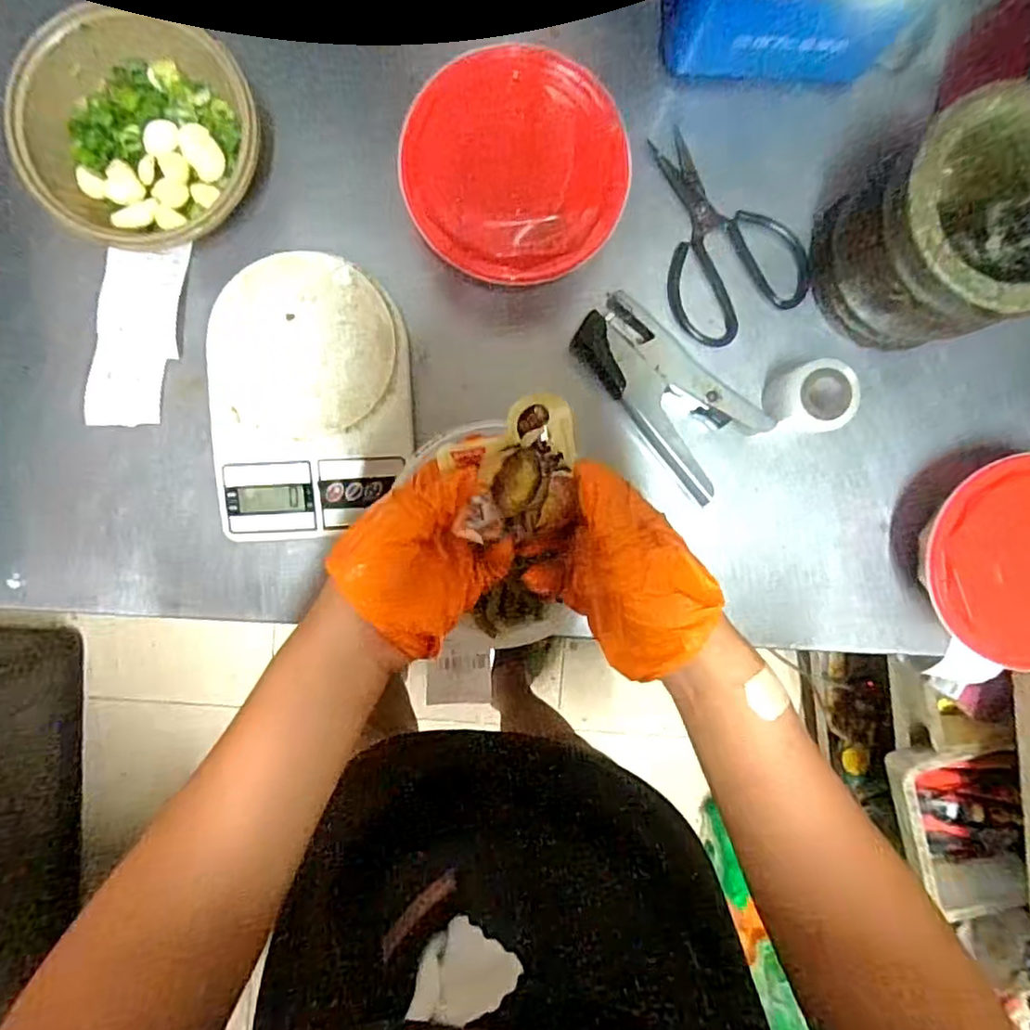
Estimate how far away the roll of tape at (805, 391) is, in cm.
50.1
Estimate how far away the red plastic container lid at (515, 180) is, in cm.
45.2
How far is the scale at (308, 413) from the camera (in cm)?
49.6
